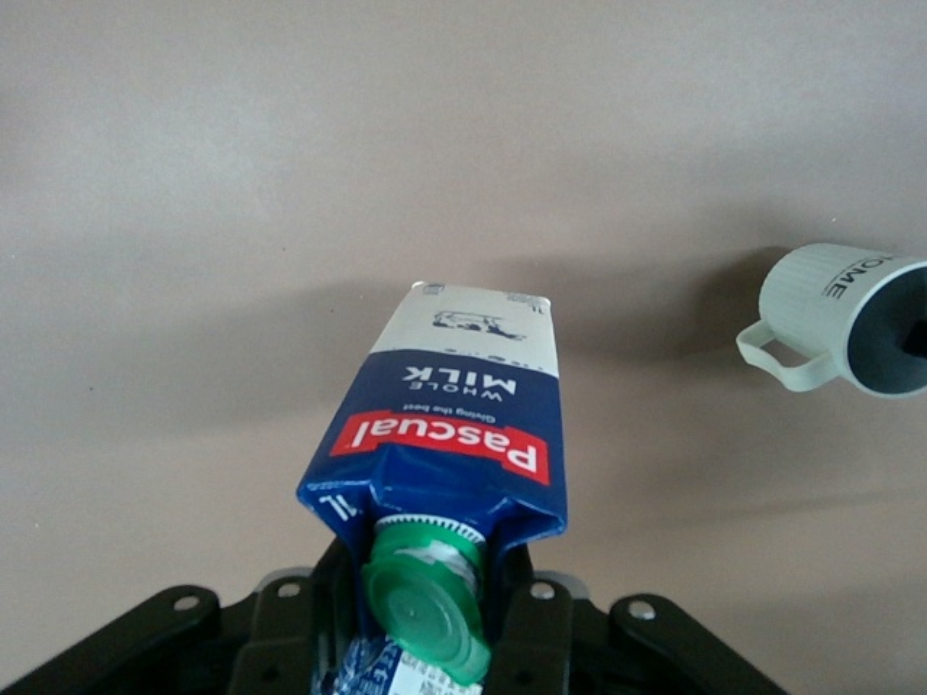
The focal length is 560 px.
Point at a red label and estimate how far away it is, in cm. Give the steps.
Pixel: (519, 452)
Edges: (344, 430), (546, 457)
Apparent size = sqrt((546 - 344)^2 + (457 - 430)^2) = 204 px
Actual size ≈ 5.4 cm
Distance = focal length * actual size / apparent size = 560 * 5.4 / 204 = 14.8 cm
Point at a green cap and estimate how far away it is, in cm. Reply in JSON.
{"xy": [423, 601], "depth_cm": 12.3}
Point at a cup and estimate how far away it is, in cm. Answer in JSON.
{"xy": [845, 304], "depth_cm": 33.1}
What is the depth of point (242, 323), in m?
0.44
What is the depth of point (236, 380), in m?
0.46
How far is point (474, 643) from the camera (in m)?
0.12
